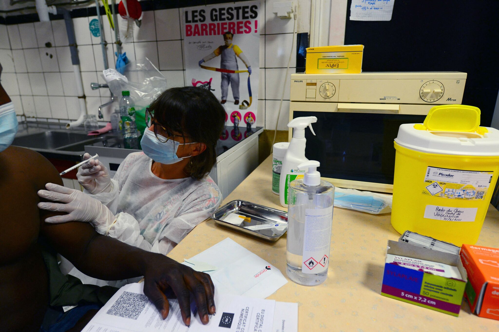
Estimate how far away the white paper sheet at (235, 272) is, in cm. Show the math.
Opposite edges: (183, 262), (287, 282)
True size ≈ 26.0 cm
Apparent size = √((287 - 183)² + (282 - 262)²) = 106 px
Focal length ≈ 280 px
Depth = focal length × true size / apparent size = 280 × 26.0 / 106 = 68.7 cm
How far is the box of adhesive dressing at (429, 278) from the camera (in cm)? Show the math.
Opposite edges: (384, 267), (464, 287)
True size ≈ 17.1 cm
Apparent size = √((464 - 384)² + (287 - 267)²) = 82 px
Depth = focal length × true size / apparent size = 280 × 17.1 / 82 = 58.4 cm
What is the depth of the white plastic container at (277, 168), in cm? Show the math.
Opposite edges: (283, 142), (273, 192)
True size ≈ 20.3 cm
Apparent size = √((283 - 273)² + (192 - 142)²) = 51 px
Depth = focal length × true size / apparent size = 280 × 20.3 / 51 = 111.5 cm
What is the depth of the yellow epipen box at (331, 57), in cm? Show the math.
Opposite edges: (306, 59), (362, 58)
True size ≈ 21.7 cm
Apparent size = √((362 - 306)² + (59 - 58)²) = 56 px
Depth = focal length × true size / apparent size = 280 × 21.7 / 56 = 108.5 cm
